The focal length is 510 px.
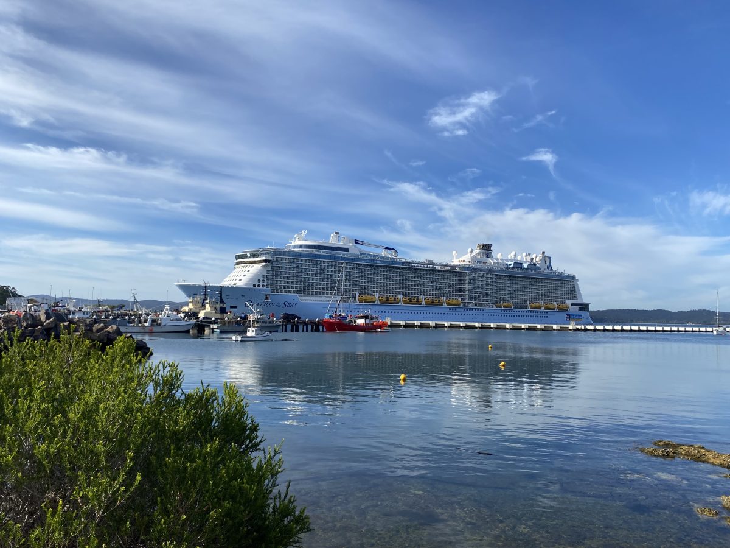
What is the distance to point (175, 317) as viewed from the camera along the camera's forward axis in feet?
256

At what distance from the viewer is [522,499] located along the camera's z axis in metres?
10.0

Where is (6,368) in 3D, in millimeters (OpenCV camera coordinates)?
(-4846, 1280, 6836)

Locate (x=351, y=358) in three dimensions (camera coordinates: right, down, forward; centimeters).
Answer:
(-109, 677, 4028)

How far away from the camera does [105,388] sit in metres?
5.90

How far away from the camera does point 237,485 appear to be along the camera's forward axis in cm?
503

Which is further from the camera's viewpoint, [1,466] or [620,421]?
[620,421]

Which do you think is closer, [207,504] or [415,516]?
[207,504]

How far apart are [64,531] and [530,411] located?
59.8ft

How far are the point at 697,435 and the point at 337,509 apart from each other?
1331 centimetres

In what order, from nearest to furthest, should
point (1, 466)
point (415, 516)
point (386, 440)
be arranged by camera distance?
1. point (1, 466)
2. point (415, 516)
3. point (386, 440)

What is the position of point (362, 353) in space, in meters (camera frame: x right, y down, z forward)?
(-0.25, 7.14, 45.41)

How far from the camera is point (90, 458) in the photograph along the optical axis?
4793mm

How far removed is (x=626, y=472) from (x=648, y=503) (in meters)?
2.12

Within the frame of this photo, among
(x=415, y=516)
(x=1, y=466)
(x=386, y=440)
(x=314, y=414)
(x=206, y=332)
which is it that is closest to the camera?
(x=1, y=466)

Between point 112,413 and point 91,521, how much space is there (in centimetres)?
102

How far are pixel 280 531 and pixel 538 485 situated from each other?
24.2 ft

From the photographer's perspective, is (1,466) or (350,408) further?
(350,408)

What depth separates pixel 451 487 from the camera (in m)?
10.7

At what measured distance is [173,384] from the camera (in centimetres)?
633

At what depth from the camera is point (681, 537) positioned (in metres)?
8.49

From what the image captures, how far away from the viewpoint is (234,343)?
55.6 meters

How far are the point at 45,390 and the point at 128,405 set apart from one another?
1.43 meters
